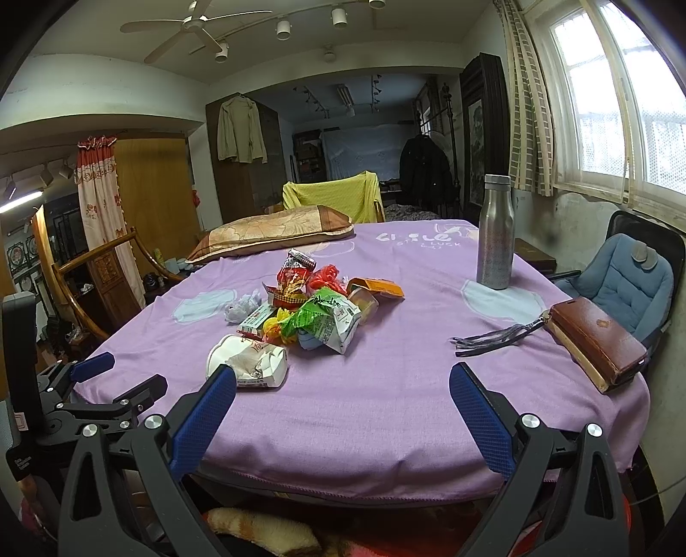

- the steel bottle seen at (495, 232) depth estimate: 16.0 inches
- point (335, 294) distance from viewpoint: 14.3 inches
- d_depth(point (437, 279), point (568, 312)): 9.3 inches
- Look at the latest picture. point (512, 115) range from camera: 41.3 inches
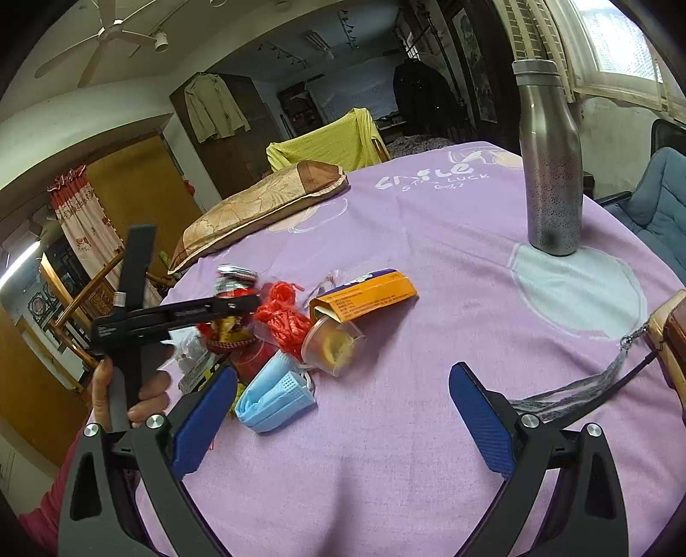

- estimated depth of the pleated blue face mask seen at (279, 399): 7.6 inches
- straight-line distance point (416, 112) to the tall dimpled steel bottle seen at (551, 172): 94.4 inches
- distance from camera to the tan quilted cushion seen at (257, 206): 26.5 inches
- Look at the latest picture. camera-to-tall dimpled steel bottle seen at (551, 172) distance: 7.0 inches
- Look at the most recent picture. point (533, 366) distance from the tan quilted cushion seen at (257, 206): 27.8 inches
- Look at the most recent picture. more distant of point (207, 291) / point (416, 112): Point (416, 112)
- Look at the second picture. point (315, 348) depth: 8.3 inches
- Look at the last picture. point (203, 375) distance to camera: 10.1 inches
